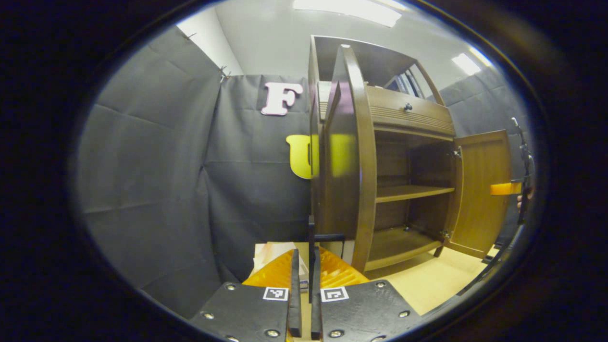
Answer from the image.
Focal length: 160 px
- camera-to-point at 347,272 distance: 0.081 meters.
- depth to the point at 255,85: 0.874 meters.
- camera range to the point at 376,93: 0.403 meters.
- the point at 216,126 vs the point at 396,213 farther: The point at 216,126.
